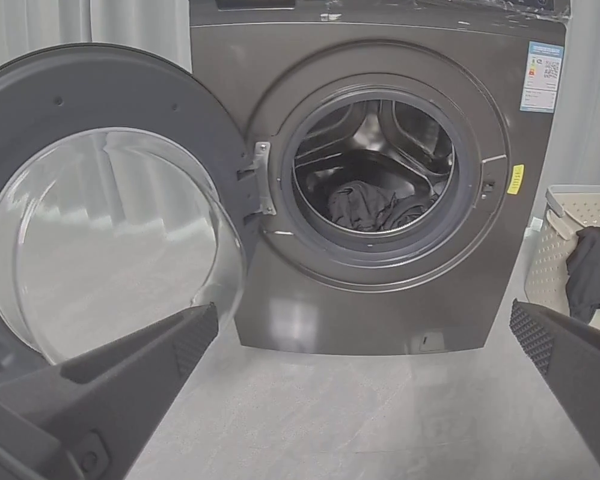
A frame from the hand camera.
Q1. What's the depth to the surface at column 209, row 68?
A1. 429mm.

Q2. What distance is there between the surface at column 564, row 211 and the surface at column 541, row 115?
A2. 352mm.

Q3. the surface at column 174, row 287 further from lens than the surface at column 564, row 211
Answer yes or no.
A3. No.

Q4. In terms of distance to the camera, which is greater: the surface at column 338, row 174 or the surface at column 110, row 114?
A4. The surface at column 338, row 174.

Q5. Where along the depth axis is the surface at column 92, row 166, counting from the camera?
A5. 303mm.

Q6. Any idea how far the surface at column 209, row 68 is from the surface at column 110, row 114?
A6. 202mm.

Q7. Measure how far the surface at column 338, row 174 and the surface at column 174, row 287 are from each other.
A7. 524mm.

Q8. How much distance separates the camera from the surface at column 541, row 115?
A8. 377mm.

